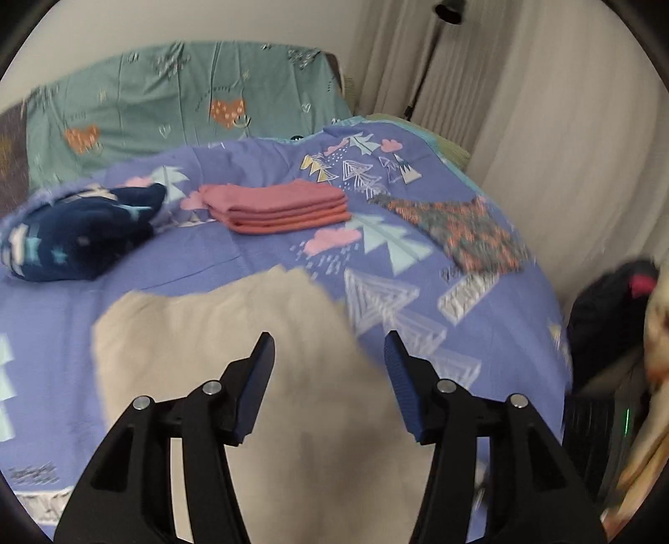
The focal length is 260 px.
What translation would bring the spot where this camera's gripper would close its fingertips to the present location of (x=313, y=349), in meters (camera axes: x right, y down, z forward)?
(-0.016, 0.034, 0.093)

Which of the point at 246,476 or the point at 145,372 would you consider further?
the point at 145,372

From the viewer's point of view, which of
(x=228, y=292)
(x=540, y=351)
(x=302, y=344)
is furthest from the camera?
(x=540, y=351)

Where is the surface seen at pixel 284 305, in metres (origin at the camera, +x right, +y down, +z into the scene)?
(-0.046, 0.032, 0.250)

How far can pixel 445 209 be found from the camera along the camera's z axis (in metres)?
0.489

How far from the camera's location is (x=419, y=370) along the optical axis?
0.087 metres

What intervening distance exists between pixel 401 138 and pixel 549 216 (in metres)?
0.660

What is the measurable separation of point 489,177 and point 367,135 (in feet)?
1.867

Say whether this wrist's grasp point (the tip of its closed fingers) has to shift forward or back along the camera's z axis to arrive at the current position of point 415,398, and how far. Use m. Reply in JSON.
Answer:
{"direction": "back", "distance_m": 0.057}

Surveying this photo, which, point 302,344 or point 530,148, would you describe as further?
point 530,148

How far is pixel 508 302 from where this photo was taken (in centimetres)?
32.5

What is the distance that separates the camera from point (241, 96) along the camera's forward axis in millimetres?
798

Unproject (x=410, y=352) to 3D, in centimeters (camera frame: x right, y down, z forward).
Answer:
(8.0, 8.1, 24.3)

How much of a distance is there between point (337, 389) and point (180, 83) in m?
1.061

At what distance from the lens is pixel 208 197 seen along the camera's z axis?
0.407m

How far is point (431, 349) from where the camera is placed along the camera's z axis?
25.1 cm

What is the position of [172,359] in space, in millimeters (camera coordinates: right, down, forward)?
(-137, 75, 183)

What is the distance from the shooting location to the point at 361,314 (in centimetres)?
26.5

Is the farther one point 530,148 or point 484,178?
point 484,178

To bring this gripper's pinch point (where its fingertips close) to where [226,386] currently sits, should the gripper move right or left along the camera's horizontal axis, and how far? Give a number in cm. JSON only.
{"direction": "left", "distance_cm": 3.6}

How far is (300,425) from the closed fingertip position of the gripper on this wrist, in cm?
9.7

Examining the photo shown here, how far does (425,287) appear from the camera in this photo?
0.306 metres

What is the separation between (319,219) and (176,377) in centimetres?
28.2

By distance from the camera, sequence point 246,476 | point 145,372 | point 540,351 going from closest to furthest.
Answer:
point 246,476 → point 145,372 → point 540,351

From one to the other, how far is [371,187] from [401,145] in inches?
8.92

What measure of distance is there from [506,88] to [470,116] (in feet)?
0.761

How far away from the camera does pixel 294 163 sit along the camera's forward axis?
0.659 metres
